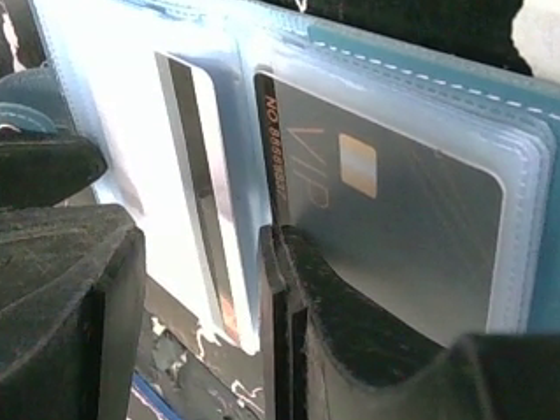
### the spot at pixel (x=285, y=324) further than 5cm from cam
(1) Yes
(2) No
(1) Yes

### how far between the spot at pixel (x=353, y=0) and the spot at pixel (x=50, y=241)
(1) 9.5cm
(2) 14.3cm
(1) 9.5cm

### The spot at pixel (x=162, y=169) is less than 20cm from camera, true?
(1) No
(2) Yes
(2) Yes

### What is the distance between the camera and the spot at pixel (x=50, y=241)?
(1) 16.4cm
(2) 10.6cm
(1) 16.4cm

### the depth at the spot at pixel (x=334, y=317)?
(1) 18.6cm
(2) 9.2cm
(2) 9.2cm

